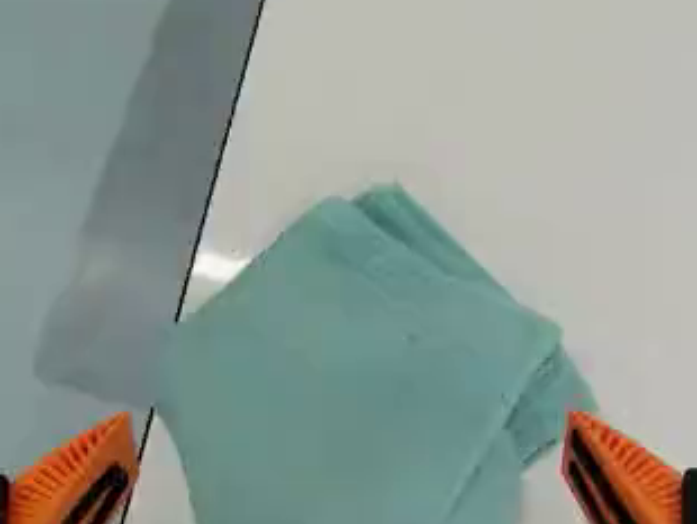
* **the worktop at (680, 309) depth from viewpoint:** 27.4 cm
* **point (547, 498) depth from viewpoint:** 25.3 cm
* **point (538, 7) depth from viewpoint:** 32.7 cm
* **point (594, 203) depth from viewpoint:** 29.2 cm
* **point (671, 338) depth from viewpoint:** 27.0 cm
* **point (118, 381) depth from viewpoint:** 106.1 cm
